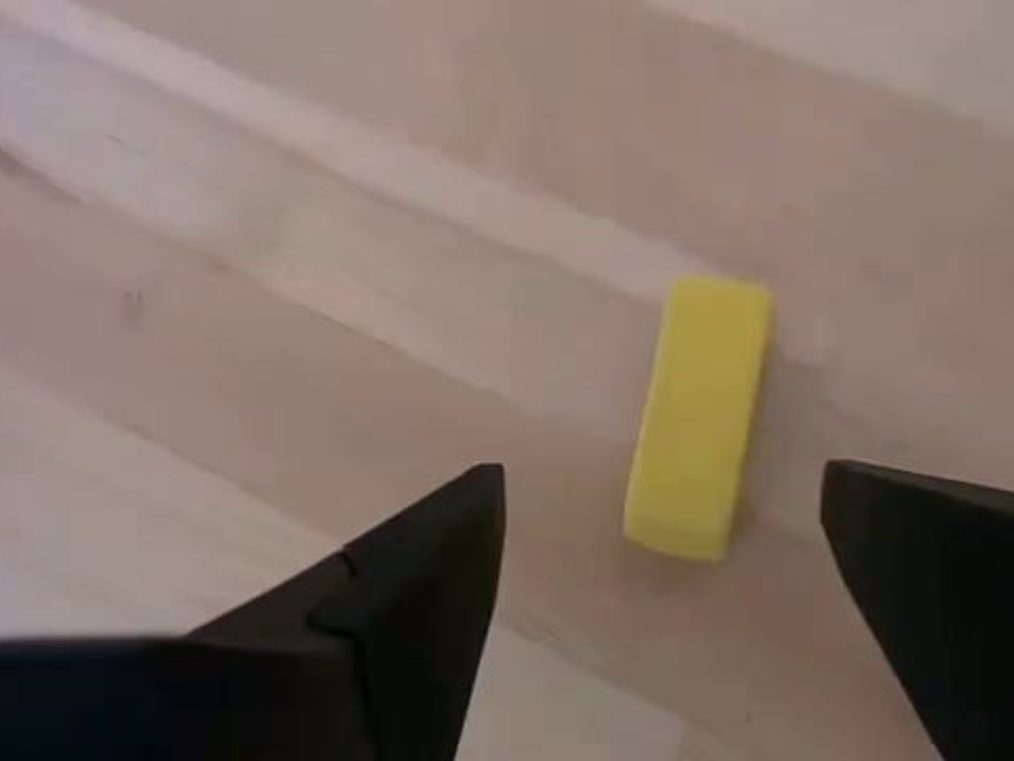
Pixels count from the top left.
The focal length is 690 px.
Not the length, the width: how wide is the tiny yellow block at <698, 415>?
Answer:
Approximately 22 millimeters.
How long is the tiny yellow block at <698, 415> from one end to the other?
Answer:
58 millimeters, roughly.
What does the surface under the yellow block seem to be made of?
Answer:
The surface seems to be made of wood.
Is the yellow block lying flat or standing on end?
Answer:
The yellow block is lying flat.
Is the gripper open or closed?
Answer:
The gripper is open.
